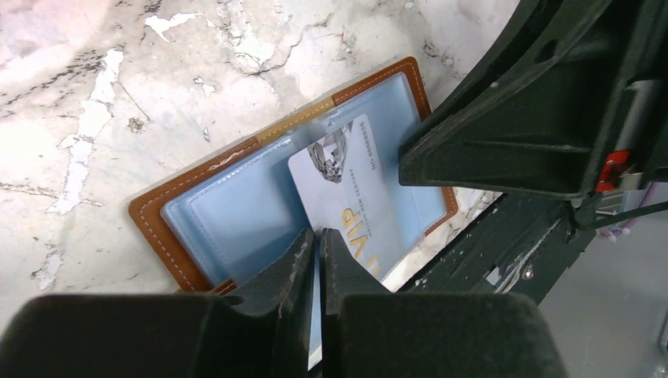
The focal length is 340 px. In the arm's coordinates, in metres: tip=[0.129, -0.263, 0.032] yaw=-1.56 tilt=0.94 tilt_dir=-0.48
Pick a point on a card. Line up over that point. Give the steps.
Card: at (337, 172)
Going straight down, the gripper lands at: (297, 228)
Error right in the image ≈ 0.016 m
Error up in the image ≈ 0.027 m
Image right, in the arm's axes = (cos(yaw), sin(yaw)) = (cos(-1.56), sin(-1.56)) = (0.011, -1.000)
Image up, in the arm's axes = (-sin(yaw), cos(yaw)) = (1.000, 0.011)
Move = error right · image right + error up · image up = 0.016 · (0.011, -1.000) + 0.027 · (1.000, 0.011) = (0.027, -0.016) m
New position = tip + move = (0.129, -0.263) + (0.027, -0.016) = (0.156, -0.279) m
Distance to move = √(0.027² + (-0.016)²) = 0.031 m
Lined up before moving (within 0.02 m)? 0.031 ≥ 0.02, so no
